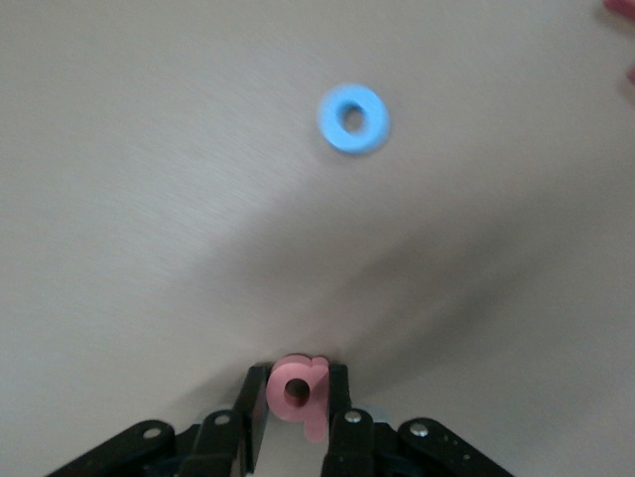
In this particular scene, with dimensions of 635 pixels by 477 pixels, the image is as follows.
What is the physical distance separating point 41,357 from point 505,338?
0.198 meters

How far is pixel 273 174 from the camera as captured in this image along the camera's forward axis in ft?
0.516

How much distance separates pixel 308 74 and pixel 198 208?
7.0cm

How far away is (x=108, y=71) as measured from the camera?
0.505ft

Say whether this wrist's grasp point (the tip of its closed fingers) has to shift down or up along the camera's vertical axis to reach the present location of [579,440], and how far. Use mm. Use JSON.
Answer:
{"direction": "down", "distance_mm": 24}

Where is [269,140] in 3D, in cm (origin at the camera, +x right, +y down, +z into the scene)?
(-2.1, -4.2, 15.6)

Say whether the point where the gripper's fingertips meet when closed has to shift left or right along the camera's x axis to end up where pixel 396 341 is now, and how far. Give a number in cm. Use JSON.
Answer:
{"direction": "right", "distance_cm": 4.2}

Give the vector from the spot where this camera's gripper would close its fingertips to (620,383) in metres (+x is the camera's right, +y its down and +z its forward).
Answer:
(0.140, -0.002, 0.000)

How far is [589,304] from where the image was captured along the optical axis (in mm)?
162

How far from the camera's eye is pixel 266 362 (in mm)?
163

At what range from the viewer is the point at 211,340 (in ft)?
0.532

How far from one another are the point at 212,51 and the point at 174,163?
48 mm

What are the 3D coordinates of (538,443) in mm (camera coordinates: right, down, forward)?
(95, 87, 166)

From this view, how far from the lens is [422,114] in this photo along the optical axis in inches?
6.14

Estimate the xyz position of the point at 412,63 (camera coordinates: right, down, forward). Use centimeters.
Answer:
(3.7, -7.3, 15.4)

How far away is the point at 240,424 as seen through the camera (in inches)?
4.58

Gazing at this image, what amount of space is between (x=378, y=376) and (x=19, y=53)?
7.76 inches

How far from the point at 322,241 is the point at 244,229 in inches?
1.29

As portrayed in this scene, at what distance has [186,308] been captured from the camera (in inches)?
6.34

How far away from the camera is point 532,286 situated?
161mm

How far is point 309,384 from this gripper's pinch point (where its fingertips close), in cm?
1.4

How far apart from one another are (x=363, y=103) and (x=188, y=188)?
78 millimetres
